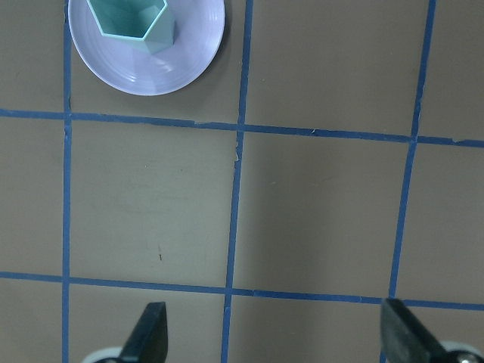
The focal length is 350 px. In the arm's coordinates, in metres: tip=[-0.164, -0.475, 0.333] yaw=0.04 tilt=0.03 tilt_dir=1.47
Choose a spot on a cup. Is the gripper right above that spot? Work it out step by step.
Cup: pixel (140, 23)
Going straight down, the gripper lands at: (253, 202)
Error right in the picture ≈ -0.146 m
Error up in the picture ≈ 0.249 m
Picture right, in the arm's axes = (cos(yaw), sin(yaw)) = (cos(0.04), sin(0.04)) = (0.999, 0.040)
Picture up, in the arm's axes = (-sin(yaw), cos(yaw)) = (-0.040, 0.999)
Move = error right × picture right + error up × picture up = -0.146 × (0.999, 0.040) + 0.249 × (-0.040, 0.999) = (-0.156, 0.243) m
Goal = tip + move = (-0.164, -0.475) + (-0.156, 0.243) = (-0.320, -0.232) m
Length of the move = √((-0.156)² + 0.243²) = 0.289 m
Lined up (within 0.02 m)? 0.289 ≥ 0.02, so no
